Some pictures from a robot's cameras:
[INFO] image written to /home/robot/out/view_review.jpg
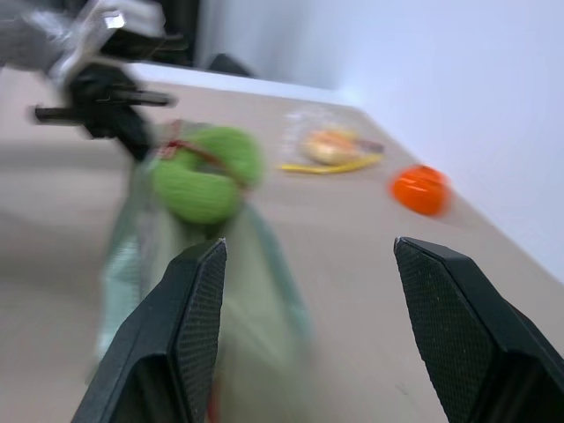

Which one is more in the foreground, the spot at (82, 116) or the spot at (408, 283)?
The spot at (408, 283).
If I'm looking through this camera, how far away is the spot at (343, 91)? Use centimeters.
97.0 cm.
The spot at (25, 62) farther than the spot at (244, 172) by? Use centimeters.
7.4 cm.
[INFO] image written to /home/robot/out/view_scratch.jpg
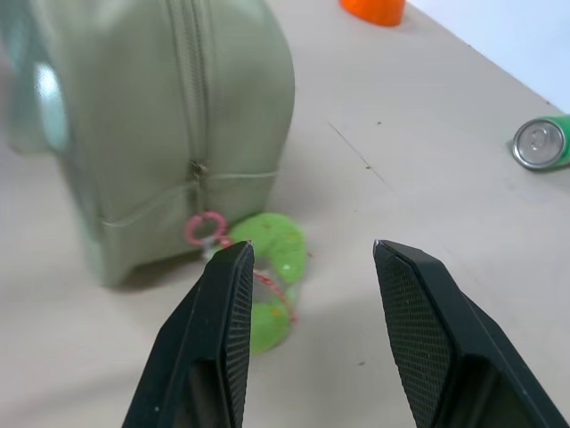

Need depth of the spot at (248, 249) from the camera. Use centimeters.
9.3 cm.
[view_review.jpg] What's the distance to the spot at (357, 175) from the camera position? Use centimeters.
60.5 cm.
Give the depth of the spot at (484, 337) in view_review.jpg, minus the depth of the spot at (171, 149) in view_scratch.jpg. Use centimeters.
-8.6 cm.
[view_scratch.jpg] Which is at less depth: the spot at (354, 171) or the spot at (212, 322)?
The spot at (212, 322).
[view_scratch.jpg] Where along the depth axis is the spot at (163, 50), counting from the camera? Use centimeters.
12.9 cm.
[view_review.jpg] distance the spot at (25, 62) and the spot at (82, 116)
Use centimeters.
8.2 cm.
